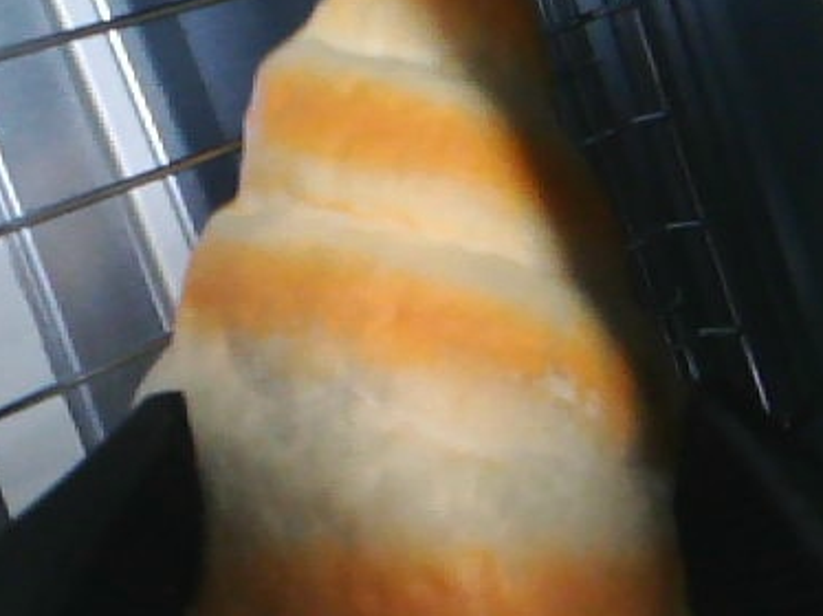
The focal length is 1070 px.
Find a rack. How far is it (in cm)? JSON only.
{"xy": [29, 45], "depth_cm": 19.9}
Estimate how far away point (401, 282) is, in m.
0.104
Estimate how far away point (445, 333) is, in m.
0.102
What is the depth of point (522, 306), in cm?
10.5
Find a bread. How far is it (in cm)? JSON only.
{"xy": [403, 331], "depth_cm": 10.2}
